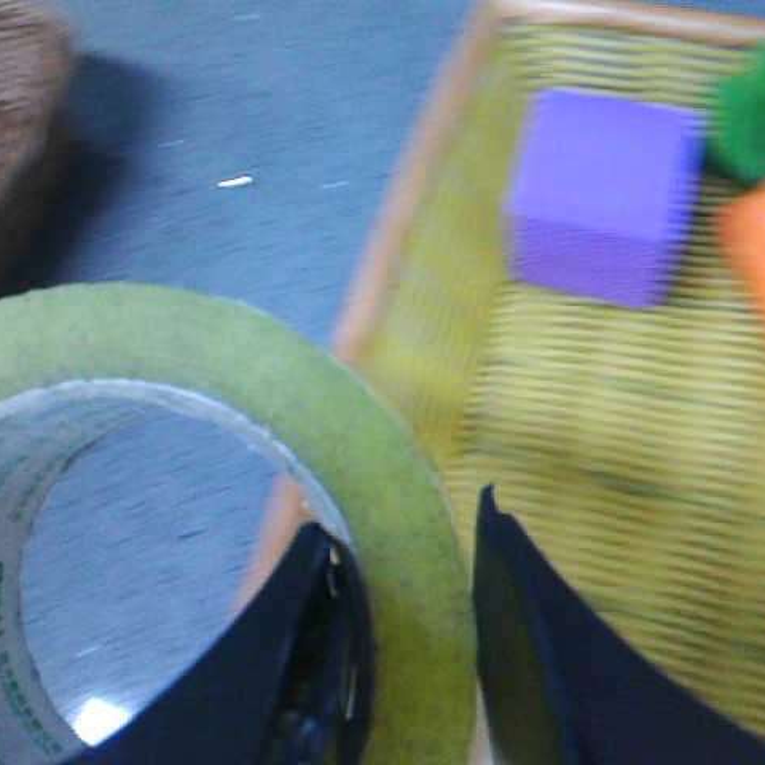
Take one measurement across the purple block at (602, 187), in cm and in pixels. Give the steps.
Real size ≈ 7.9 cm
Edges: (578, 291), (623, 99)
Size in pixels = √((623 - 578)² + (291 - 99)²) = 197 px
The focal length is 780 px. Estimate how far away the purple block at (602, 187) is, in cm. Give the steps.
Depth = focal length × real size / size in pixels = 780 × 7.9 / 197 = 31.3 cm
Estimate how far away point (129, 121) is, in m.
0.44
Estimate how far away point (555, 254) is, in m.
0.32
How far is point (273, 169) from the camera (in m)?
0.41
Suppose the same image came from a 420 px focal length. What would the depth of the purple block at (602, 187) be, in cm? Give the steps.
Depth = focal length × real size / size in pixels = 420 × 7.9 / 197 = 16.8 cm
